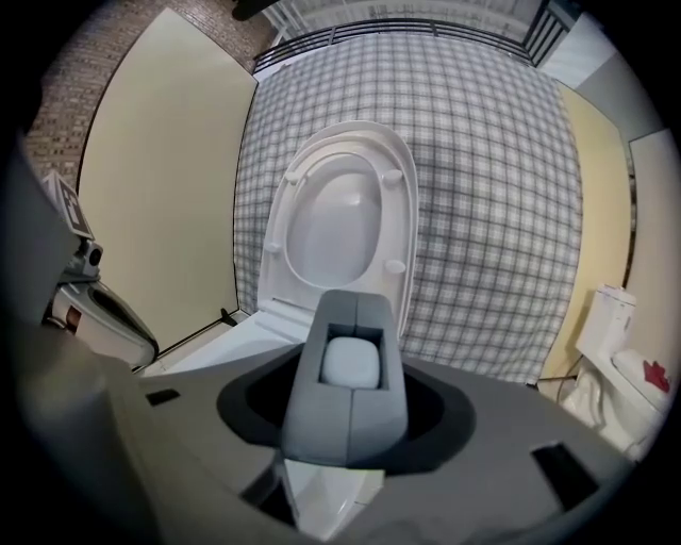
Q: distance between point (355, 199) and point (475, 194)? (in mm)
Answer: 446 mm
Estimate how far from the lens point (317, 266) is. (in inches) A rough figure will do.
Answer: 17 in
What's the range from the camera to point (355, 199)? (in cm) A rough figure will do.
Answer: 39 cm
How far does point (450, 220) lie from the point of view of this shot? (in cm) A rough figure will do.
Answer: 48 cm
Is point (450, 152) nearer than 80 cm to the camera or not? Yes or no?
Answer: yes
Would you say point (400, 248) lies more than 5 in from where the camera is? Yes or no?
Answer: yes
